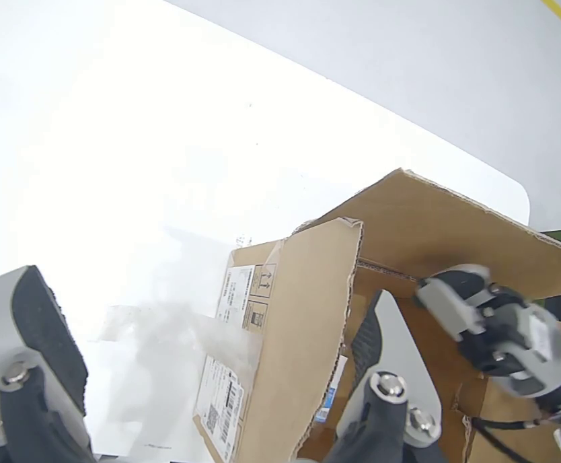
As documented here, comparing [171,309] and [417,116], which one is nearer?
[171,309]

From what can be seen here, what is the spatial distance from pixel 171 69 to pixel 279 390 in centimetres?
41.6

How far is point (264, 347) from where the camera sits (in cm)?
26.9

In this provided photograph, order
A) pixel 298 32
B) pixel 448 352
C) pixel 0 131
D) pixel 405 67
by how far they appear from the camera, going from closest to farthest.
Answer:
pixel 0 131, pixel 448 352, pixel 298 32, pixel 405 67

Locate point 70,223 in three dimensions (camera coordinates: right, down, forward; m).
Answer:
(-0.250, -0.014, 0.350)

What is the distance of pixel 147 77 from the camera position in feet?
1.367

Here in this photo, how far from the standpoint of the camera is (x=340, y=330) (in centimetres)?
16.7

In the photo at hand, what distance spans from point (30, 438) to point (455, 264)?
1.130 feet

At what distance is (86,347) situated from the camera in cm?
33.9

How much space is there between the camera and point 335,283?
186mm

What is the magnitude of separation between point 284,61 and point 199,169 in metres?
0.213

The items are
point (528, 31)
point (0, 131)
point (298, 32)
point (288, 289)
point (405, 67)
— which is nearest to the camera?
point (288, 289)

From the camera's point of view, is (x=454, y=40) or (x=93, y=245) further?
(x=454, y=40)

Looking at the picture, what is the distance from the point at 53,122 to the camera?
355mm

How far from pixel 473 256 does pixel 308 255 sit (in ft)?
0.524

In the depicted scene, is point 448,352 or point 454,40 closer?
point 448,352

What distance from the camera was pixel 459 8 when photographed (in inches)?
70.74

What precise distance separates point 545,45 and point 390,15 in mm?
1218

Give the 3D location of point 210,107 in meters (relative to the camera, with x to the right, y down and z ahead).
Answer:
(-0.096, -0.169, 0.452)

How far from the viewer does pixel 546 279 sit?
13.26 inches

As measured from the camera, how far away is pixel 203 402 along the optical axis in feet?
1.224

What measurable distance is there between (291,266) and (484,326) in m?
0.160

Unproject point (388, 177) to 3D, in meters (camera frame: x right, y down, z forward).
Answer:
(0.062, -0.031, 0.210)
